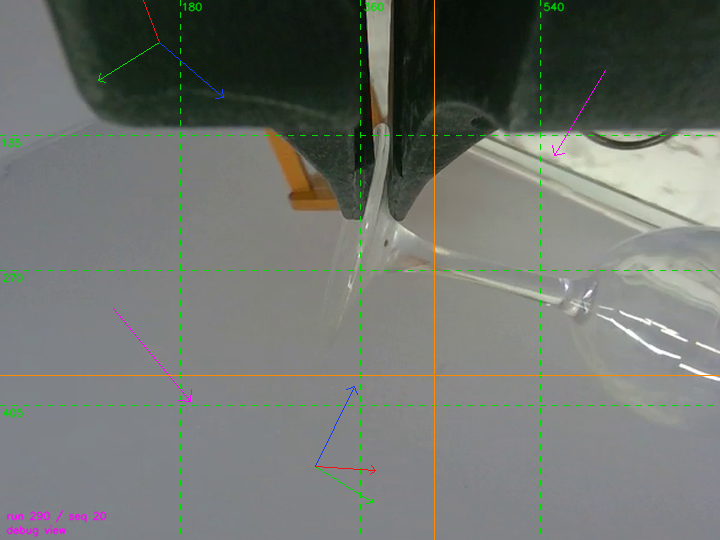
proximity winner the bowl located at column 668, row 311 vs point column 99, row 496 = The bowl located at column 668, row 311.
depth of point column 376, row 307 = 0.452 m.
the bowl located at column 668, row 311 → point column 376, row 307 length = 0.334 m.
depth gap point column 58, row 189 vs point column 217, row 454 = 0.162 m.
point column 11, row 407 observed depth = 0.346 m.
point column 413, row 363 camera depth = 0.416 m.
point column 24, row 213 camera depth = 0.476 m.
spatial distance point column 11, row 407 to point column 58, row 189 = 0.263 m.
